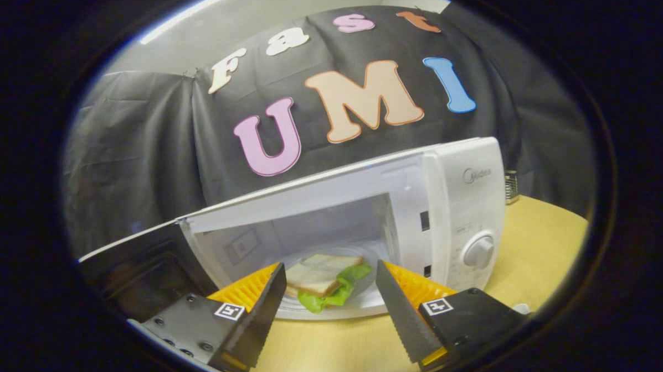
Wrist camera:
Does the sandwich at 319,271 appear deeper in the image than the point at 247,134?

No

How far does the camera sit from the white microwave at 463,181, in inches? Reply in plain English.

The camera sees the white microwave at 463,181 at a depth of 4.6 inches.

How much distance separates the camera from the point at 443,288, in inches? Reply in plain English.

The estimated depth of the point at 443,288 from the camera is 3.2 inches.

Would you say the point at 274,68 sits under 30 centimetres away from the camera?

No

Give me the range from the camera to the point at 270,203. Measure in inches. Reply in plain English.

The z-distance from the camera to the point at 270,203 is 6.5 inches.

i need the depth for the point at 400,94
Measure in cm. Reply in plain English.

From the viewpoint of this photo, the point at 400,94 is 51.0 centimetres away.

